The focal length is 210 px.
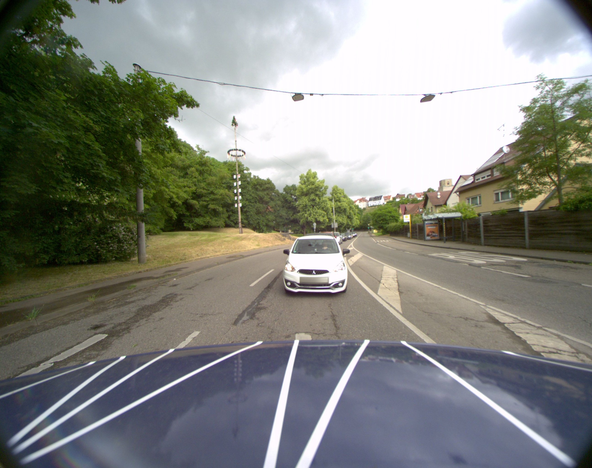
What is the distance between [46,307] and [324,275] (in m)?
6.88

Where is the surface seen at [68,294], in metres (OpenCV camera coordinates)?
(-6.82, 1.73, 6.20)

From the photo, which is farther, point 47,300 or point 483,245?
point 483,245

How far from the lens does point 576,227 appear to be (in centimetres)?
924

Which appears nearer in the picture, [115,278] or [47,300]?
[47,300]

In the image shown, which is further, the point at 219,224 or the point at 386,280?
the point at 219,224

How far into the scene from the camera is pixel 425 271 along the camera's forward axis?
27.7 feet

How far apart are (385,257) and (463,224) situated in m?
10.5

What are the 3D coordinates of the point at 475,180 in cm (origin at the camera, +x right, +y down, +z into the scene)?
(2401, -755, 2805)

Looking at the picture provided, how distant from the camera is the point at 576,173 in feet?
33.6

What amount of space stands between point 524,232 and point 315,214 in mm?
34012

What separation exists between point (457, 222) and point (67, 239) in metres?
25.9

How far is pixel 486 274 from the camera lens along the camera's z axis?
753 centimetres

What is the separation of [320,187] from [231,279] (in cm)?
4058

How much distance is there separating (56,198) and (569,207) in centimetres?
1830

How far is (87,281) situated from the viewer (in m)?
7.41

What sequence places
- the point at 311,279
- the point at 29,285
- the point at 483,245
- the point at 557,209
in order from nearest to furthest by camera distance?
1. the point at 311,279
2. the point at 29,285
3. the point at 557,209
4. the point at 483,245

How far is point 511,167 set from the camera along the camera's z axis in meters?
11.6

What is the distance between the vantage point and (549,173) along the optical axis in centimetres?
1068

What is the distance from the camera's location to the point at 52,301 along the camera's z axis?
217 inches

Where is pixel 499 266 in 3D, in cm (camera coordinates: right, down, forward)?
(842, 125, 867)

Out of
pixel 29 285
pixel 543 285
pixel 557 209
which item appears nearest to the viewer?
pixel 543 285

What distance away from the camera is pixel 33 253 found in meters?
5.89
